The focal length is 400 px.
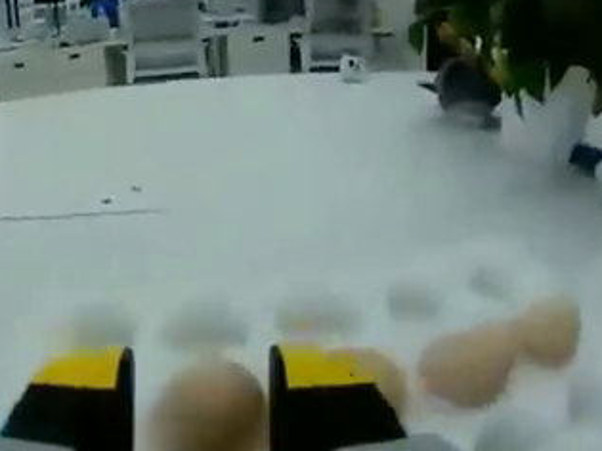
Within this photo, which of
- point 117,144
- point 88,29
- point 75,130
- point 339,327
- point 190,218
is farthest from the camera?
point 88,29

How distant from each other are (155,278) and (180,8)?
7.409 ft

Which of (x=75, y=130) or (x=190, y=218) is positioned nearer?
(x=190, y=218)

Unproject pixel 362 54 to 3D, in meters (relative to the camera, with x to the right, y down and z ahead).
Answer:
(0.452, -1.115, 2.505)

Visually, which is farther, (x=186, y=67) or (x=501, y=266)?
(x=186, y=67)

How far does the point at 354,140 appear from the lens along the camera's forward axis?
0.497 metres

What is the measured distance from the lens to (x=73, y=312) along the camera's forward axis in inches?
8.36

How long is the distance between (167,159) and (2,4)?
687.4 cm

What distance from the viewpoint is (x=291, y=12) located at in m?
2.868

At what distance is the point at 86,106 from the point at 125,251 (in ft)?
1.728

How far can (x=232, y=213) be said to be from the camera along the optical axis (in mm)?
332

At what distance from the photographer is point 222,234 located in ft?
0.992

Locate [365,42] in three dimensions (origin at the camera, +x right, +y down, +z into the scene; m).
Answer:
(0.485, -1.189, 2.480)

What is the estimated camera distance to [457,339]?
162 millimetres

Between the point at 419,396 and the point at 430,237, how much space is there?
17.9 cm

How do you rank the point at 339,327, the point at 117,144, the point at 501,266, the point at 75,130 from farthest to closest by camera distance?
the point at 75,130, the point at 117,144, the point at 501,266, the point at 339,327

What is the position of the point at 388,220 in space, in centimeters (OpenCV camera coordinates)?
(7.4, -0.2, 33.1)

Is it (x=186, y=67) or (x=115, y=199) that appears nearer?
(x=115, y=199)

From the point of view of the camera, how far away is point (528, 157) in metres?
0.469

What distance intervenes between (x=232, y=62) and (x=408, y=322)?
2392 millimetres

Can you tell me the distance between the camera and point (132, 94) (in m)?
0.720

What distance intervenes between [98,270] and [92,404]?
199 mm

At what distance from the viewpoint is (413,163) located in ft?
1.436
